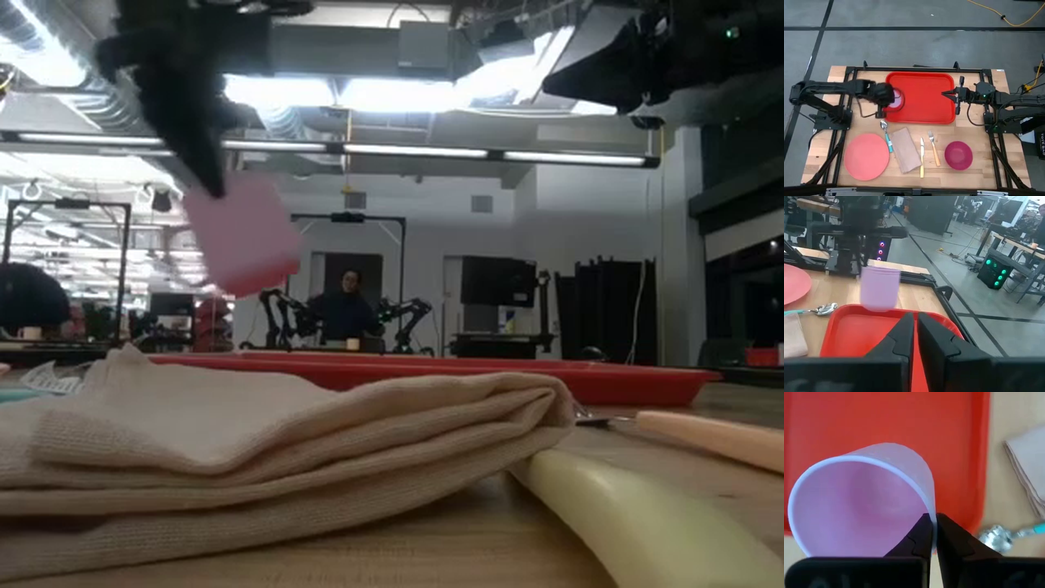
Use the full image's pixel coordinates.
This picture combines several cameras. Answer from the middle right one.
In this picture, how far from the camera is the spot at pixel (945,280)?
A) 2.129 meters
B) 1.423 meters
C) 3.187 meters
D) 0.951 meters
C) 3.187 meters
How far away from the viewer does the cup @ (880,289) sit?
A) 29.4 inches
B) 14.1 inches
B) 14.1 inches
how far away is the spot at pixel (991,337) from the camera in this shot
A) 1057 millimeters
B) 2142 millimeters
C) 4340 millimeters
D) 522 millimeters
B) 2142 millimeters
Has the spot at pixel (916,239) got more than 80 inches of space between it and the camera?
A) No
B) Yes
B) Yes
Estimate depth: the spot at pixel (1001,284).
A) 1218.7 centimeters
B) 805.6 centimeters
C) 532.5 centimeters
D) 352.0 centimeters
D) 352.0 centimeters
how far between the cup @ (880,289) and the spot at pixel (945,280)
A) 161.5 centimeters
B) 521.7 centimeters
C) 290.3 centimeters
C) 290.3 centimeters
